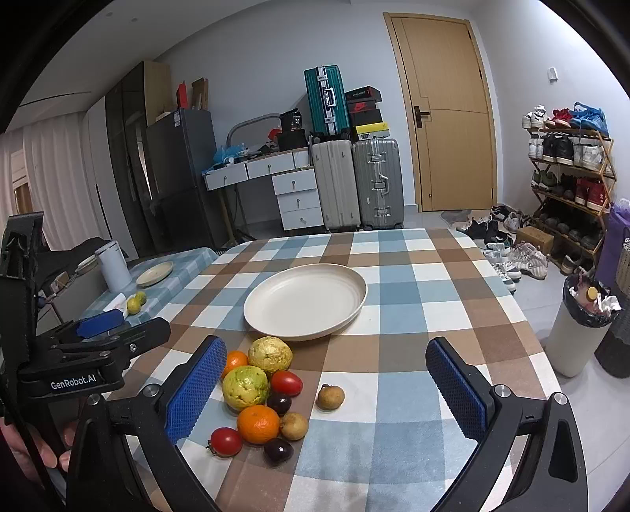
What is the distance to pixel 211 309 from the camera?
1.448 feet

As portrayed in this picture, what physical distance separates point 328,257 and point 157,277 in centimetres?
77.5

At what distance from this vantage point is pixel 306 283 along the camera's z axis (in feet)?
1.516

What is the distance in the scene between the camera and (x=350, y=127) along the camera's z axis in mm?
1705

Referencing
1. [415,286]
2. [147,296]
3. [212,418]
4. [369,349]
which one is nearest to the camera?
[212,418]

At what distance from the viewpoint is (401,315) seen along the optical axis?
0.347m

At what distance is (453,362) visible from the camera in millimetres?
81

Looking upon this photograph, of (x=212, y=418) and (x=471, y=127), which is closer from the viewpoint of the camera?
(x=212, y=418)

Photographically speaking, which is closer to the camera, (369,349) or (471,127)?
(369,349)

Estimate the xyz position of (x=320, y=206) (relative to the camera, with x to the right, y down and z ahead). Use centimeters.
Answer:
(-4.9, -55.1, 196.4)

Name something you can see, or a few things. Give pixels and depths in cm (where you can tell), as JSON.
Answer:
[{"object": "cream plate", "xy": [305, 301], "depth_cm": 41.3}, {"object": "bin", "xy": [579, 331]}]

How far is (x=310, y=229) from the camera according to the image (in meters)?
2.177

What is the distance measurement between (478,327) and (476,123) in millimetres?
2552

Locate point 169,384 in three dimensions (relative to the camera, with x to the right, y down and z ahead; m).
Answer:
(-0.056, 0.040, 0.066)

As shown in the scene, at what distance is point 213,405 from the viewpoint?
0.243 m

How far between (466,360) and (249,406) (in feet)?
0.836

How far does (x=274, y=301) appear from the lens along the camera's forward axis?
0.423m

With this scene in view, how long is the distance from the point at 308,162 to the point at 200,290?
1588 mm
